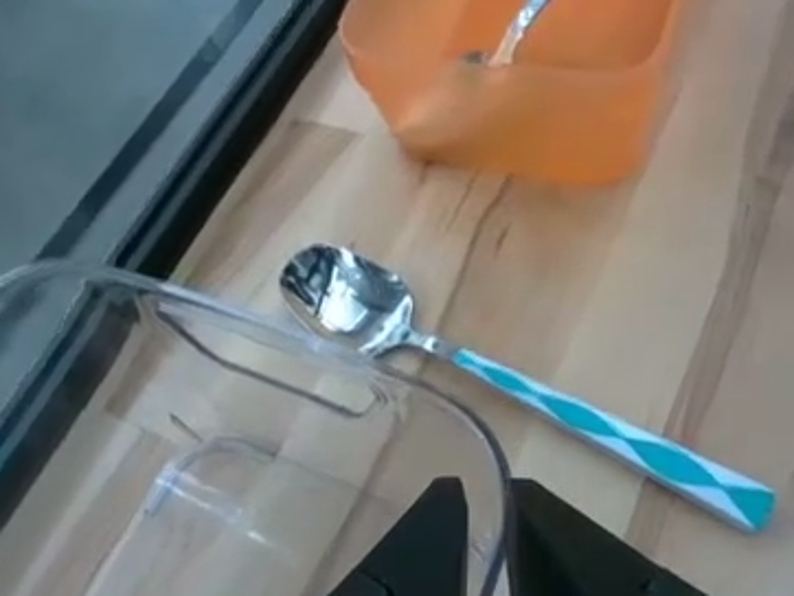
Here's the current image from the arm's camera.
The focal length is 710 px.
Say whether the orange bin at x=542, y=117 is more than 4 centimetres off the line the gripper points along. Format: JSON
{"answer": true}
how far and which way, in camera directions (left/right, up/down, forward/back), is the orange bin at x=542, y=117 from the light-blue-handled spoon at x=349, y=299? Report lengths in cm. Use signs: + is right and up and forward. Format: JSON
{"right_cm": 7.4, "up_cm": 6.9, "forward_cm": -0.8}
